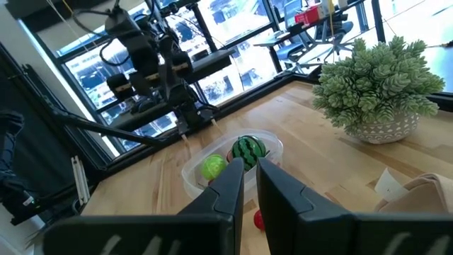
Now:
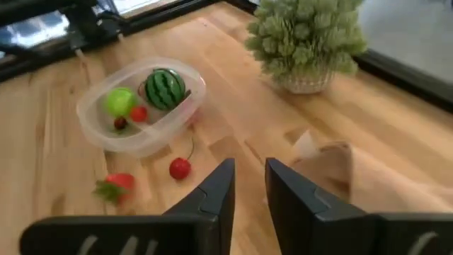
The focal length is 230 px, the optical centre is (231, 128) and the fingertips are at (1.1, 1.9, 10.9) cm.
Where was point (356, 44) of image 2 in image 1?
[427, 85]
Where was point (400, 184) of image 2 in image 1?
out of view
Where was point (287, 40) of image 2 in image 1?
[350, 93]
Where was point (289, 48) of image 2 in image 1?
[354, 99]
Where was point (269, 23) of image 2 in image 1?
[331, 83]
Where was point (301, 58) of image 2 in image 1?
[367, 105]
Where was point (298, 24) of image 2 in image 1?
[358, 79]
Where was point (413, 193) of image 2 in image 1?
out of view
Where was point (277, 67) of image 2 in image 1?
[345, 118]
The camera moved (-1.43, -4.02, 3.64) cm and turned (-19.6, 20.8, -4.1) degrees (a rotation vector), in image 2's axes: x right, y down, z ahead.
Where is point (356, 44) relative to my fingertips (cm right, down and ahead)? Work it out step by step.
Match in image 1: (427, 85)
Lens distortion: small
With the camera's turn undone = (427, 85) rotated by (19.6, -20.8, 4.1) degrees = (330, 24)
Disparity in x = 330 - 356 = -26 px
Pixels from centre = 330 - 231 = 99 px
Depth = (focal length · move right - pixels from centre · move ahead) / disparity = (230 · (-1.43) - 99 · 3.64) / (-26) = (-328.9 - 360.36) / (-26) = -689.26 / (-26) = 26.5 cm
Right of the camera ≈ 14.6 cm
Down from the camera ≈ -9.8 cm
Offset = (right, down, depth) - fingertips = (14.6, -9.8, 26.5) - (1.1, 1.9, 10.9) = (13.5, -11.7, 15.6) cm
Between the fingers? no
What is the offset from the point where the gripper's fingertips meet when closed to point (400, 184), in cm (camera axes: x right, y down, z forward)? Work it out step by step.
Match in image 1: out of view, so can't triangulate
Depth ≈ 18.3 cm
Right of the camera ≈ 13.7 cm
Down from the camera ≈ 4.5 cm
Offset = (right, down, depth) - fingertips = (13.7, 4.5, 18.3) - (1.1, 1.9, 10.9) = (12.6, 2.6, 7.4) cm
Between the fingers? no
